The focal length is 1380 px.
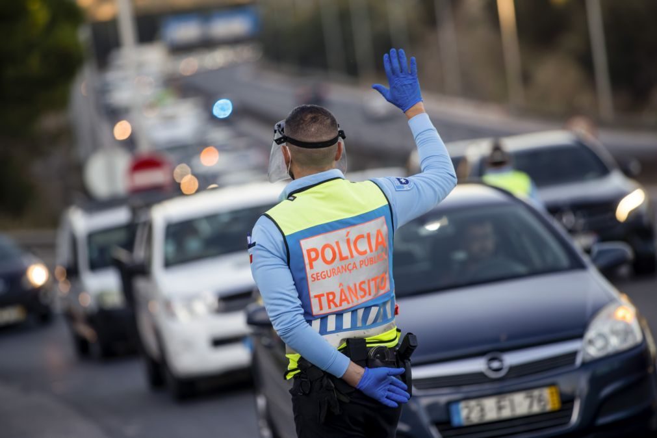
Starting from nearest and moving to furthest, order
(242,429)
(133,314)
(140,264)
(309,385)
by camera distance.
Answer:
(309,385) → (242,429) → (140,264) → (133,314)

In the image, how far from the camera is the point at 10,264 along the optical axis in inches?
885

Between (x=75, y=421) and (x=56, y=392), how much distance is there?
8.14 feet

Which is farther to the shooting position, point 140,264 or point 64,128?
point 64,128

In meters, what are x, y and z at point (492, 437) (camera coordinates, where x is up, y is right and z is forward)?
(-0.96, 0.72, 6.10)

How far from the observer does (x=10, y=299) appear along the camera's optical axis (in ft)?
72.0

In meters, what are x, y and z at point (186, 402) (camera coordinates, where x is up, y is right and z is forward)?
(-1.53, -1.18, 11.49)

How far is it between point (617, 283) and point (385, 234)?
10.5m

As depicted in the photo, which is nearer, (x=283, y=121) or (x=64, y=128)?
(x=283, y=121)

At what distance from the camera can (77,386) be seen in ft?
45.6

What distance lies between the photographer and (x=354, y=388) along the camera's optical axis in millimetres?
4293

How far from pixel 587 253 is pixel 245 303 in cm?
381

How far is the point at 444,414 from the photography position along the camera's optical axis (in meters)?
6.05

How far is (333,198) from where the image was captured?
14.4ft

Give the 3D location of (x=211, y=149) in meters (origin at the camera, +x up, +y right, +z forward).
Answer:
(1.00, -1.68, 19.78)

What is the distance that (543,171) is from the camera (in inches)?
605

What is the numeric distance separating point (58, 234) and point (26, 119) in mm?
4160

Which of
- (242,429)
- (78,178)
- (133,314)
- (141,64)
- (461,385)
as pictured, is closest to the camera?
(461,385)

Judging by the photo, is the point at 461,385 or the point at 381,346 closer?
the point at 381,346

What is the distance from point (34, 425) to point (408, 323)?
5.64 metres

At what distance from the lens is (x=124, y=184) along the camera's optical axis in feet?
85.5

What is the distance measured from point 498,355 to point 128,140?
74.2 metres

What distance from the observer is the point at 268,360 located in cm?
729
